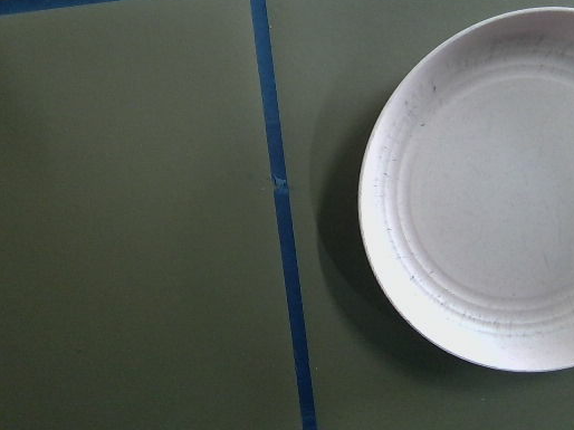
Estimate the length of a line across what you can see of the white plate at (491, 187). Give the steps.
Real size ≈ 22.1 cm
Edges: (491, 19), (491, 366)
Apparent size = 366 - 19 = 347 px
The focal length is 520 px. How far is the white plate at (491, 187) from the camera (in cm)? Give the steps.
Distance from the camera = focal length * real size / apparent size = 520 * 22.1 / 347 = 33.1 cm
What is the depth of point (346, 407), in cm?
36.4
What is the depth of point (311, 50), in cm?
34.1
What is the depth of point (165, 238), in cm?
35.0
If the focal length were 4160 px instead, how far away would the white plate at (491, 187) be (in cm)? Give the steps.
Distance from the camera = focal length * real size / apparent size = 4160 * 22.1 / 347 = 264.9 cm
